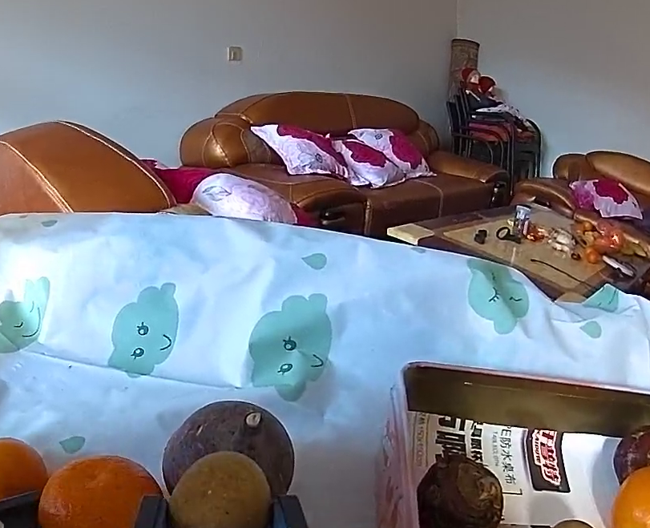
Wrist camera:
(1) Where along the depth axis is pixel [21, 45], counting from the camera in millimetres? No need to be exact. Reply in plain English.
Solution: That's 1820 millimeters.
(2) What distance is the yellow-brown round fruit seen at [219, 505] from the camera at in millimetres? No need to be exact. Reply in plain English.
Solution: Looks like 99 millimeters.
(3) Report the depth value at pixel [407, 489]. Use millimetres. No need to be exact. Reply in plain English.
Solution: Somewhere near 144 millimeters.
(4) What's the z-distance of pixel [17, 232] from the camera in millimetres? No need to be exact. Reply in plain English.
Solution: About 323 millimeters.
